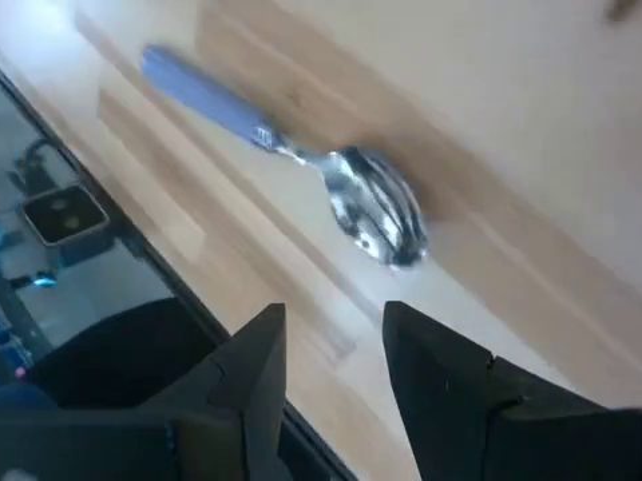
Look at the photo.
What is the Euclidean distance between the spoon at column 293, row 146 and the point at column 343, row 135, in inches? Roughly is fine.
distance from the spoon at column 293, row 146 to the point at column 343, row 135 is roughly 1 in
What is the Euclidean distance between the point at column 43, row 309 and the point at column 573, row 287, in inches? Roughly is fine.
distance from the point at column 43, row 309 to the point at column 573, row 287 is roughly 126 in
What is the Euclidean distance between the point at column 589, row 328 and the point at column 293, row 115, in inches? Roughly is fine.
distance from the point at column 589, row 328 to the point at column 293, row 115 is roughly 5 in
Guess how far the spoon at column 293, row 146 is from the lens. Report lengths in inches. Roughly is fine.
The z-distance from the camera to the spoon at column 293, row 146 is 7 in.
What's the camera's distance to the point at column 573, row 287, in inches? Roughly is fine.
The camera sees the point at column 573, row 287 at a depth of 5 in.
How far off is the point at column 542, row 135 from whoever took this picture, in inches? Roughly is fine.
From where the picture was taken, the point at column 542, row 135 is about 5 in away.
